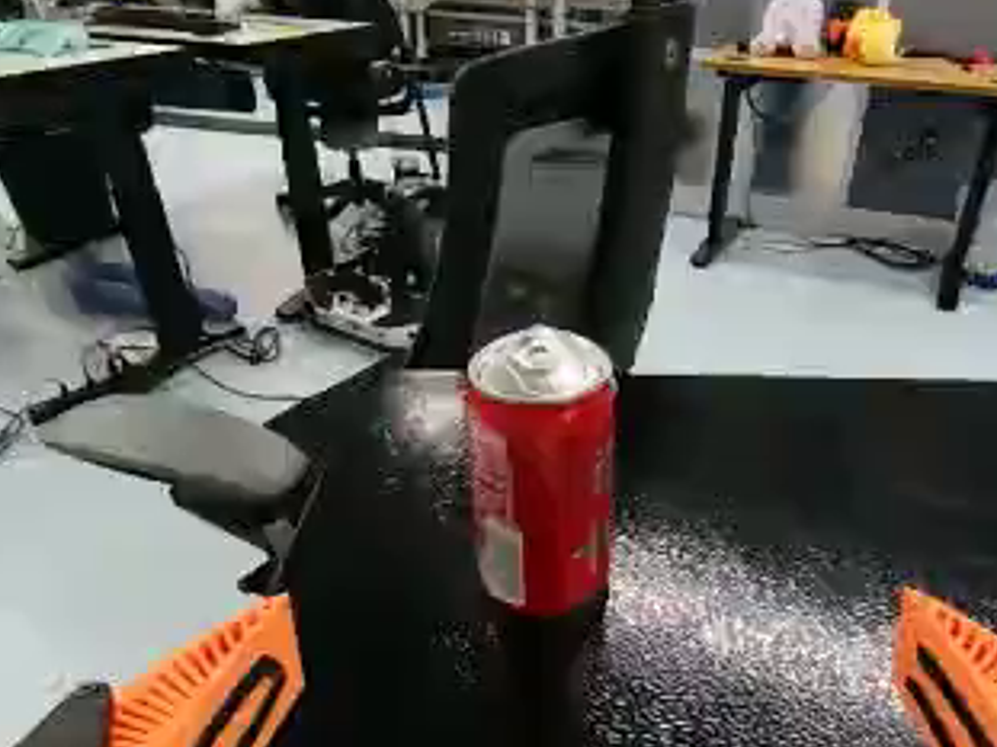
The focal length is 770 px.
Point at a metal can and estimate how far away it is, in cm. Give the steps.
Position in the image: (543, 498)
Edge pixels: (540, 325), (540, 613)
Size in the image = 613 - 325 = 288 px
Physical size: about 11.5 cm
Depth = focal length * physical size / size in the image = 770 * 11.5 / 288 = 30.7 cm
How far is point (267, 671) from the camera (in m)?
0.171
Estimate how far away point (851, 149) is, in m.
2.960
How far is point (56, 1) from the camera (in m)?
1.886
